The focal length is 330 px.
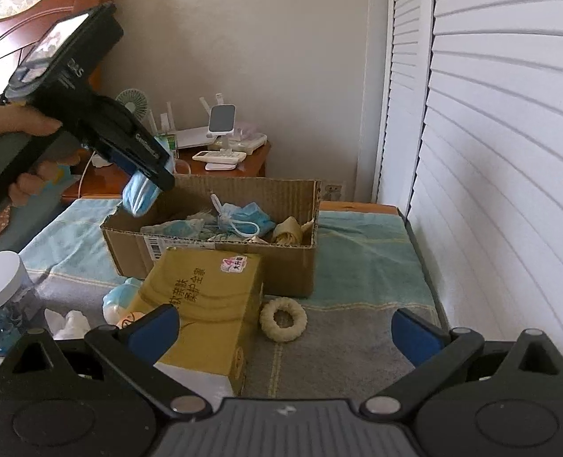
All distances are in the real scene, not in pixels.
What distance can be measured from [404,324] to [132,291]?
237 millimetres

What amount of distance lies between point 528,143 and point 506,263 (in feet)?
0.286

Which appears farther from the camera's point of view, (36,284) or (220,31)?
(220,31)

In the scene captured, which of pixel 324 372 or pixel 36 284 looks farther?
pixel 36 284

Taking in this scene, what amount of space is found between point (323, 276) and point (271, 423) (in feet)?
0.998

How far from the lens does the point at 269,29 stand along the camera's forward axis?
82.8 cm

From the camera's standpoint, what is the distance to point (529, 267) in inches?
6.57

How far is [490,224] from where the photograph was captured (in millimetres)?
225

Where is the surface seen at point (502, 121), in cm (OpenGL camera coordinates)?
(17.0, 8.4, -20.3)

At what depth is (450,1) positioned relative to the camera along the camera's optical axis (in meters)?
0.271

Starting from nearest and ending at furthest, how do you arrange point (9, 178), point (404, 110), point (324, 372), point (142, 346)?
1. point (142, 346)
2. point (9, 178)
3. point (324, 372)
4. point (404, 110)

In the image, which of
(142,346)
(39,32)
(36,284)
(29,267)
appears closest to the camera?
(142,346)

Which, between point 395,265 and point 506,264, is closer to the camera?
point 506,264

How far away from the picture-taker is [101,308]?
12.13 inches

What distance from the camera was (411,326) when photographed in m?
0.108

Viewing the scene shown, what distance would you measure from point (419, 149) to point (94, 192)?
695mm

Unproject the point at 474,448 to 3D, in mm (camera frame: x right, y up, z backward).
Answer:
(32, -37, -39)

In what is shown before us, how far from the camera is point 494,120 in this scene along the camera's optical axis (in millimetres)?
218

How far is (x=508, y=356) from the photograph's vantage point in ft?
0.208

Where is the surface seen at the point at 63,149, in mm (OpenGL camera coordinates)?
(-162, 59, -201)

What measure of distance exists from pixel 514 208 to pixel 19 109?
34.4cm

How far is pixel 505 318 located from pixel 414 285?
0.141 metres

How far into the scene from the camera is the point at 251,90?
92.7 cm
